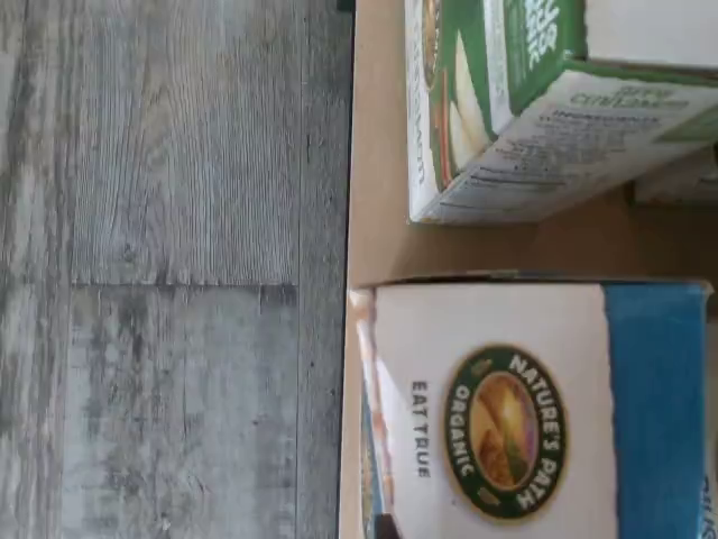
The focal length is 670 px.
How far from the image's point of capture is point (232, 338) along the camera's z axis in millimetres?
401

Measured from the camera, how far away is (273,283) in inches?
15.94

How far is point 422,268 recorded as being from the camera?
1.076 ft

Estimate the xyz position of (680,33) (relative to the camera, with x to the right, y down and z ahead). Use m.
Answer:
(0.060, -0.048, 0.132)

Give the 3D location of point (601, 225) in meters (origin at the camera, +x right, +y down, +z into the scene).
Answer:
(0.115, -0.028, 0.333)

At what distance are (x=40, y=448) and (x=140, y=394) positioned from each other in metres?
0.063

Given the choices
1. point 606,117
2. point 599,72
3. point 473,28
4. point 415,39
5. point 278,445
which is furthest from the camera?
point 278,445

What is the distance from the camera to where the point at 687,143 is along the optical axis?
0.596 feet

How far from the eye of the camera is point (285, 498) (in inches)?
15.58

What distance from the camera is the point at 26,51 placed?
1.342 feet

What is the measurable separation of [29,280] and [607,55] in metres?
0.364

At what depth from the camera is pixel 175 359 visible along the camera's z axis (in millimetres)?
398

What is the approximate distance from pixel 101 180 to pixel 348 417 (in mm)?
209

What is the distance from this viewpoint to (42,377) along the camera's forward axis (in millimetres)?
393

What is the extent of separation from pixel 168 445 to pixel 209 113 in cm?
19.8

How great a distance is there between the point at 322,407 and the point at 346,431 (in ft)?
0.248

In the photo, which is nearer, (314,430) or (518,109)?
(518,109)

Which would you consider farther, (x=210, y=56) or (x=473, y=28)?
(x=210, y=56)

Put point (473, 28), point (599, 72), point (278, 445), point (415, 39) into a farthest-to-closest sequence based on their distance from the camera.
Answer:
point (278, 445)
point (415, 39)
point (473, 28)
point (599, 72)

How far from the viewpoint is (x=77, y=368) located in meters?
0.394

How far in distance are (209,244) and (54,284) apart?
0.300 ft

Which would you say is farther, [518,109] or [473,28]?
[473,28]

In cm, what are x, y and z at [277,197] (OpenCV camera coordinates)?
(-5.5, -5.1, 40.9)
